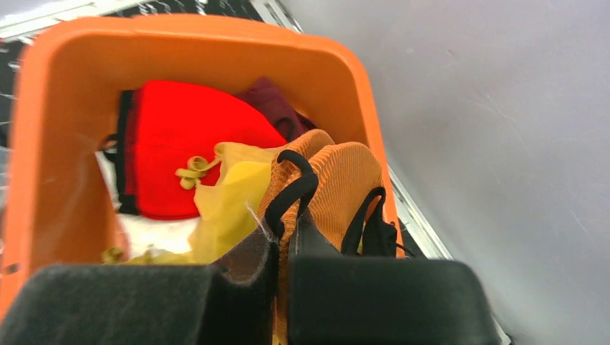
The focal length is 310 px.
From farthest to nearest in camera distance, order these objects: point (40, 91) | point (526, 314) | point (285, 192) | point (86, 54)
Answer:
1. point (526, 314)
2. point (86, 54)
3. point (40, 91)
4. point (285, 192)

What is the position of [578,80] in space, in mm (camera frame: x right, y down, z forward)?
(205, -72, 231)

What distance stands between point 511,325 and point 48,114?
57.3 centimetres

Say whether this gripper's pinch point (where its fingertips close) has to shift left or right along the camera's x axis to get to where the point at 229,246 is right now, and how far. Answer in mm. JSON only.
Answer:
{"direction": "left", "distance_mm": 53}

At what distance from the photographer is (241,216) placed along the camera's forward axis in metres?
0.25

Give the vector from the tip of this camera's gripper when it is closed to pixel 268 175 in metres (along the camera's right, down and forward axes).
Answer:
(-0.022, -0.018, 0.102)

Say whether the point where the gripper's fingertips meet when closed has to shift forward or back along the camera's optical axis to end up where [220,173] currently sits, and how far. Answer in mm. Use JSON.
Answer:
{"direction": "forward", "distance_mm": 102}

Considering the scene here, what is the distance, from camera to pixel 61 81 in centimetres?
23.3

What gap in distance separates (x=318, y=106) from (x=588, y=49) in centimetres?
22.8

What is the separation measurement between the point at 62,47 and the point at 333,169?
0.756ft

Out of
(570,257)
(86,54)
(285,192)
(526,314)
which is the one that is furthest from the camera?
(526,314)

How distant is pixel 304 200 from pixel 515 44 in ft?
0.79

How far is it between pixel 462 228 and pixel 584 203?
148 mm

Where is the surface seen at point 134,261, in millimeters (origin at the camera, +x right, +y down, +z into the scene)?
(-139, 70, 252)

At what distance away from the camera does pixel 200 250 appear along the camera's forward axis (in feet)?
0.83

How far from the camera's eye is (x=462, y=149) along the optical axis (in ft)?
1.13

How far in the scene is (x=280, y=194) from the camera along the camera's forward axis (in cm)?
12.3

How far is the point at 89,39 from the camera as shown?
9.44 inches

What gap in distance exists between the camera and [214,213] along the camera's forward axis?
0.25 meters

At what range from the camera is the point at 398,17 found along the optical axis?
322mm

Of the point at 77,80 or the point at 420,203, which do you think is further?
the point at 420,203

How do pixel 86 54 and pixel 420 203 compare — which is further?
pixel 420 203

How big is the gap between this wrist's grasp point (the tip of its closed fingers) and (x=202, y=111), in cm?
17.5

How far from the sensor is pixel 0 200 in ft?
0.90

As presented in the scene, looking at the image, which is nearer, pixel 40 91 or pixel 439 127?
pixel 40 91

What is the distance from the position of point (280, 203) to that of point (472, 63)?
10.26 inches

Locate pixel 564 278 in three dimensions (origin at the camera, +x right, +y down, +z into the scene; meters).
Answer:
(0.276, 0.110, 0.329)
